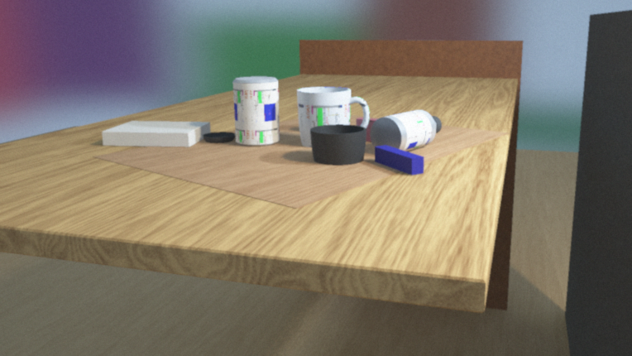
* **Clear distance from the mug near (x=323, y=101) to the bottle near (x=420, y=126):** 1.6 in
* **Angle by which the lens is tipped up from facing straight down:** 75°
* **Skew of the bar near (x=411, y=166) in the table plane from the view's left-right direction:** 63°
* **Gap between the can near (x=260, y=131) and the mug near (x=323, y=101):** 1.3 in
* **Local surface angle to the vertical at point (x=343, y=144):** 4°
